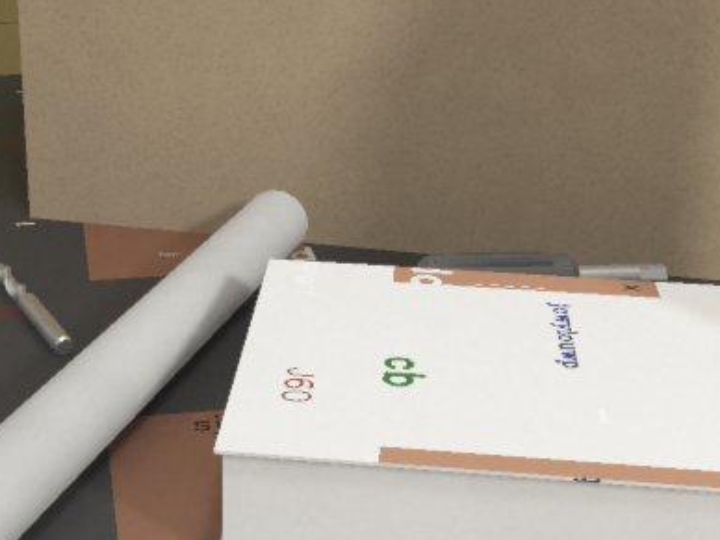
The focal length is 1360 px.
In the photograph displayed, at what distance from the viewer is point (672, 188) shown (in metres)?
0.508

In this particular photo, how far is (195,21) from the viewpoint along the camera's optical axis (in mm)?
507

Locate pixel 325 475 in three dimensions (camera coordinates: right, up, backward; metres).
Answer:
(-0.009, -0.050, -0.334)

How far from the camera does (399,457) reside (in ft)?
1.092

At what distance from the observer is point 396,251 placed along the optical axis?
0.533 meters

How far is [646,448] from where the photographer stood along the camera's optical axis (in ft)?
1.123

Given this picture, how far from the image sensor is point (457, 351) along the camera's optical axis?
1.262ft

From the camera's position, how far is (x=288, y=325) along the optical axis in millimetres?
395

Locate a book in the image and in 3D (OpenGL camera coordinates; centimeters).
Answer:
(572, 442), at (5.2, -4.2, -34.3)

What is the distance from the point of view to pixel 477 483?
33.3 centimetres

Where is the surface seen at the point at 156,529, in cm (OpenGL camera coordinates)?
(-5.3, -6.8, -35.8)
